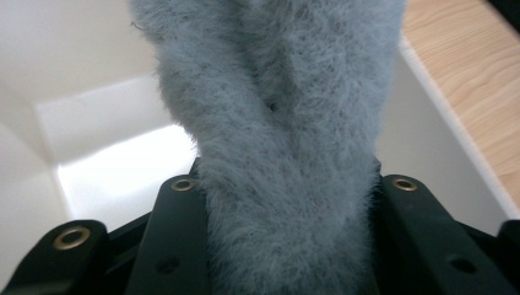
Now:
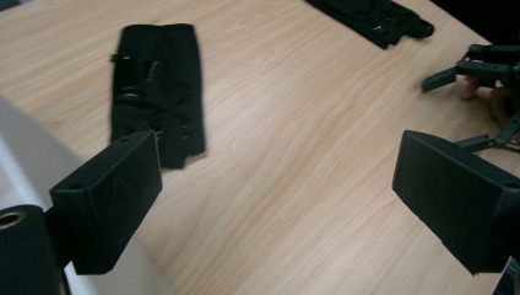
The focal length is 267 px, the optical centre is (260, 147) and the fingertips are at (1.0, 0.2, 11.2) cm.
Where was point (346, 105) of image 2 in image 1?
[482, 79]
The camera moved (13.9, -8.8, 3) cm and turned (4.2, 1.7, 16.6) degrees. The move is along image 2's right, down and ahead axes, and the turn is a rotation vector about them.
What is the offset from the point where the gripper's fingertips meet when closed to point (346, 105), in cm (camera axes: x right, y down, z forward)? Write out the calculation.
In image 1: (482, 79)
Lens distortion: small
Without the rotation = (482, 79) rotated by (-4.2, -1.7, -16.6) degrees = (440, 44)
Shift in x = 440 − 346 = 94 px
Pixels from centre = 440 − 260 = 180 px
Depth = (focal length × move right − pixels from centre × move ahead) ÷ shift = (267 × 13.9 − 180 × 3) ÷ 94 = (3711.3 − 540) ÷ 94 = 3171.3 ÷ 94 = 33.7 cm
Right of the camera = (x − centre x) × depth ÷ focal length = (346 − 260) × 33.7 ÷ 267 = 10.9 cm
Down from the camera = (y − centre y) × depth ÷ focal length = (105 − 147) × 33.7 ÷ 267 = -5.3 cm
From the fingertips = (right, down, depth) − fingertips = (10.9, -5.3, 33.7) − (1.0, 0.2, 11.2) = (9.9, -5.5, 22.5) cm
Between the fingers? no
